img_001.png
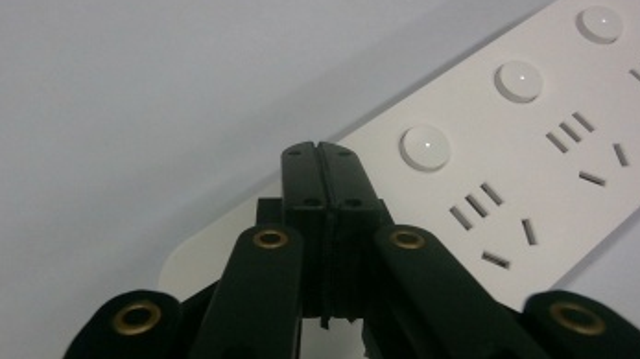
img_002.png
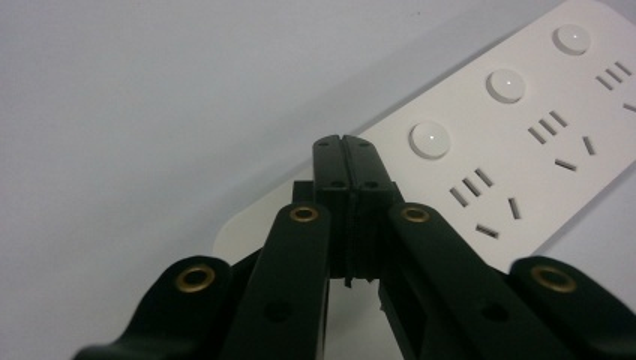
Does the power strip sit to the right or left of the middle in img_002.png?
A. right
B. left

A.

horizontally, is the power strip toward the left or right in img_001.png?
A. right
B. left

A.

